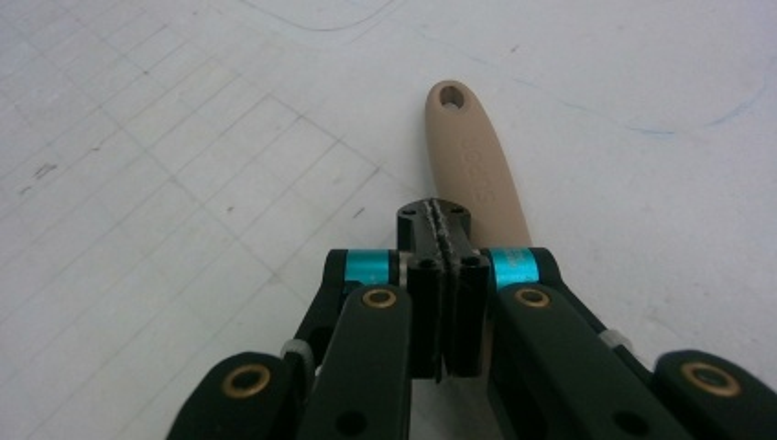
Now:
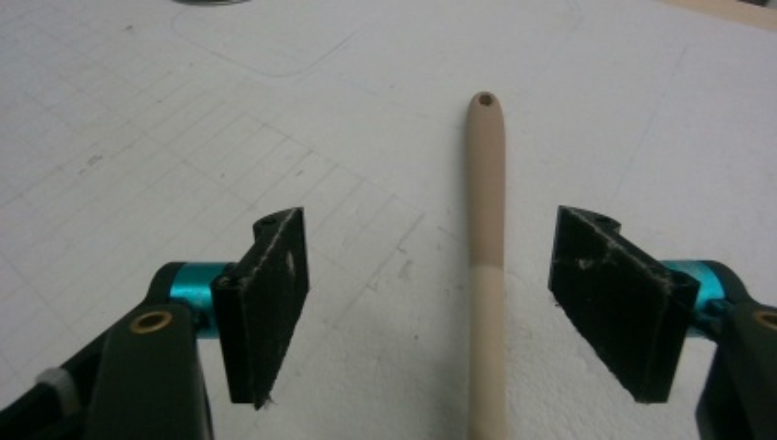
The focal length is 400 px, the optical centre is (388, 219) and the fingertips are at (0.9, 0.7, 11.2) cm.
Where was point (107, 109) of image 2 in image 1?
[73, 84]
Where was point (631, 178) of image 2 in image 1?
out of view
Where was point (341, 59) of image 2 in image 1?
[425, 0]
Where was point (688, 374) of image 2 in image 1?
out of view
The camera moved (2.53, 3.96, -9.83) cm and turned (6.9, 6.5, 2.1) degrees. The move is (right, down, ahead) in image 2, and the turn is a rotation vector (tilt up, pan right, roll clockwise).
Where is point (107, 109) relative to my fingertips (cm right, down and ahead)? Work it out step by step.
In image 1: (73, 84)
Lens distortion: small
Corrected for the turn = (73, 84) rotated by (-6.9, -6.5, -2.1) degrees = (0, 138)
Parallax in x = 0 − 107 = -107 px
Pixels from centre = 0 − 388 = -388 px
Depth = (focal length × move right − pixels from centre × move ahead) ÷ parallax = (400 × 2.53 − (-388) × (-9.83)) ÷ (-107) = (1012 − 3814.04) ÷ (-107) = -2802.04 ÷ (-107) = 26.2 cm
Right of the camera ≈ -18.6 cm
Down from the camera ≈ -7.3 cm
Offset = (right, down, depth) − fingertips = (-18.6, -7.3, 26.2) − (0.9, 0.7, 11.2) = (-19.5, -8.0, 15.0) cm
Would the fingertips close on that exact spot? no
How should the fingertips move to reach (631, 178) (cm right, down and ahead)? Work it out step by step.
In image 1: out of view, so can't triangulate
Estimated depth ≈ 21.2 cm
Right of the camera = (x − centre x) × depth ÷ focal length = (631 − 388) × 21.2 ÷ 400 = 12.9 cm
Down from the camera = (y − centre y) × depth ÷ focal length = (178 − 219) × 21.2 ÷ 400 = -2.2 cm
Offset = (right, down, depth) − fingertips = (12.9, -2.2, 21.2) − (0.9, 0.7, 11.2) = (12.0, -2.9, 10.0) cm
Would the fingertips close on that exact spot? no
